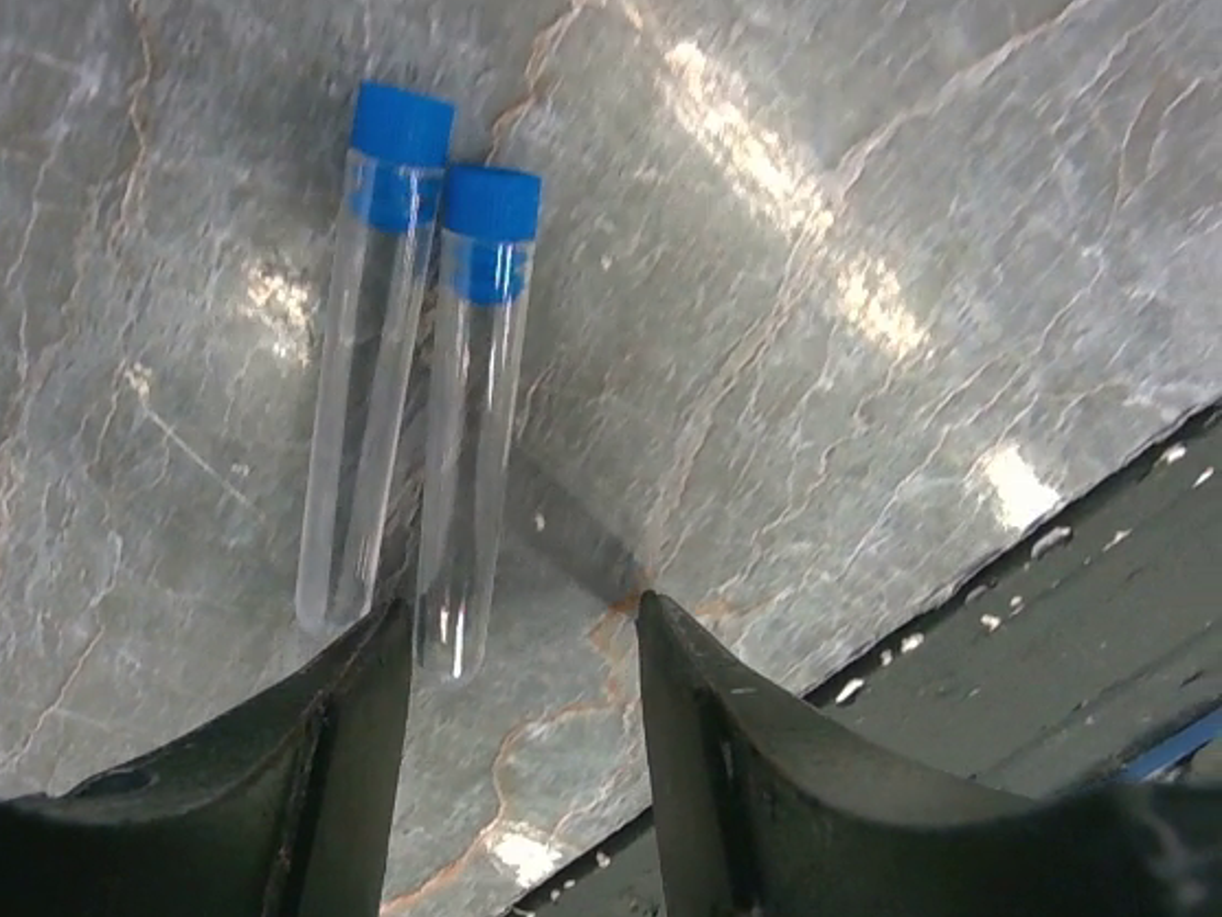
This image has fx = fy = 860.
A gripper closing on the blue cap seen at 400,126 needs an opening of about 13 mm.
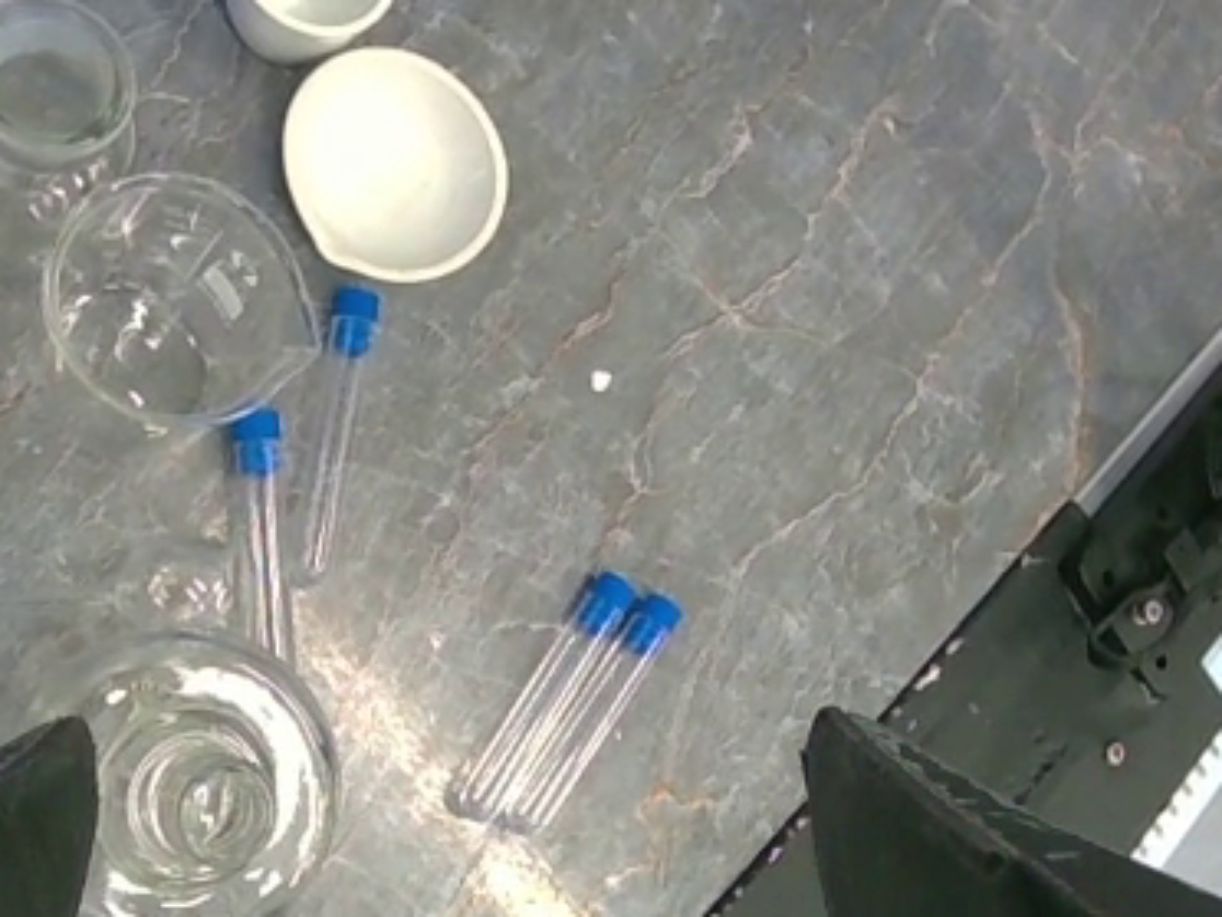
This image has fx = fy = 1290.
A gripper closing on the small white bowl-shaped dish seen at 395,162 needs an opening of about 62 mm.
